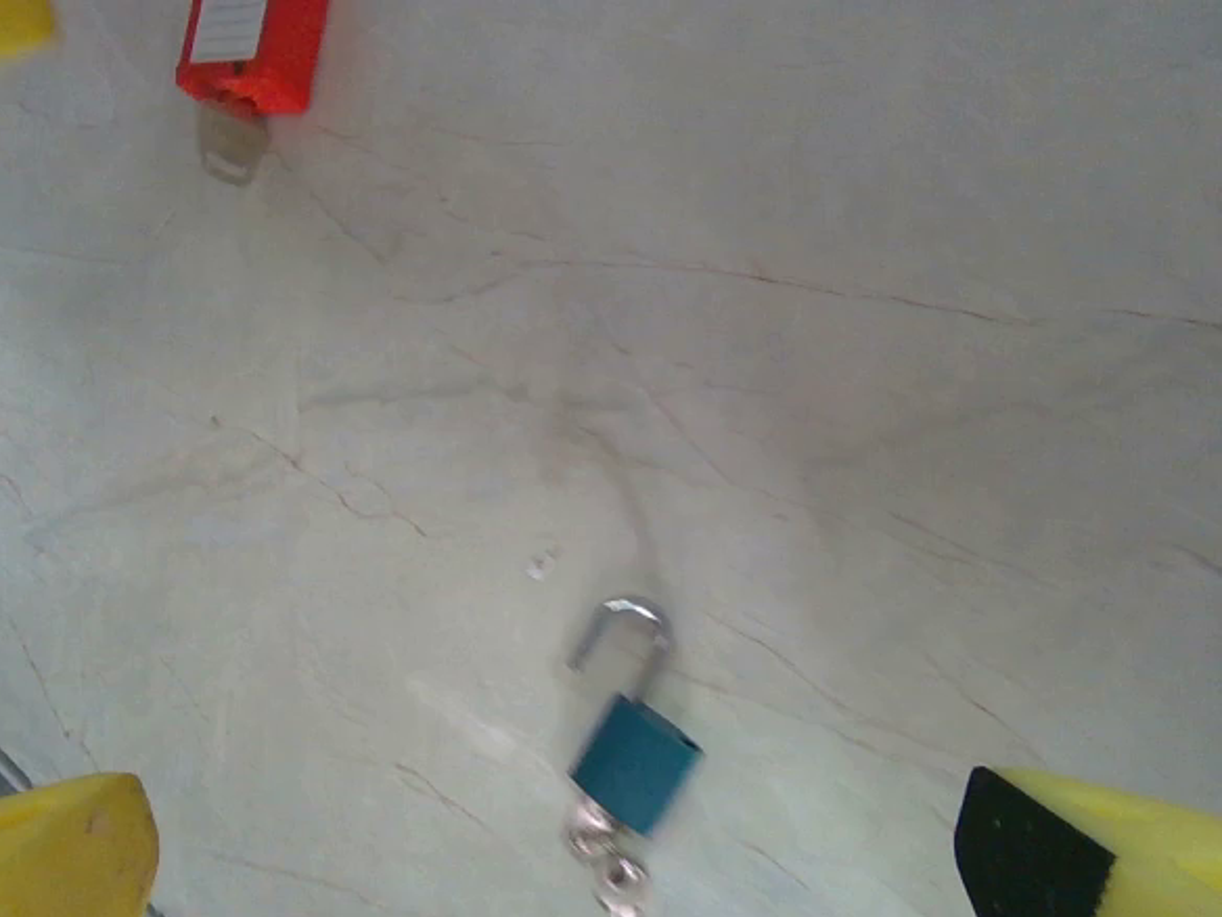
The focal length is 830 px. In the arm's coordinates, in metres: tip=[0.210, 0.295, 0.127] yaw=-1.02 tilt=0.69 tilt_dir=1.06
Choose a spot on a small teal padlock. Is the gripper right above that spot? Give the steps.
Small teal padlock: at (639, 758)
Going straight down, the gripper lands at: (730, 705)
Error right in the picture ≈ -0.020 m
Error up in the picture ≈ -0.012 m
Picture right, in the arm's axes = (cos(yaw), sin(yaw)) = (cos(-1.02), sin(-1.02)) = (0.523, -0.852)
Picture up, in the arm's axes = (-sin(yaw), cos(yaw)) = (0.852, 0.523)
Move = error right * picture right + error up * picture up = -0.020 * (0.523, -0.852) + (-0.012) * (0.852, 0.523) = (-0.021, 0.011) m
Goal = tip + move = (0.210, 0.295) + (-0.021, 0.011) = (0.189, 0.306) m
Length of the move = sqrt((-0.021)^2 + 0.011^2) = 0.024 m
Lined up (within 0.02 m)? 0.024 >= 0.02, so no
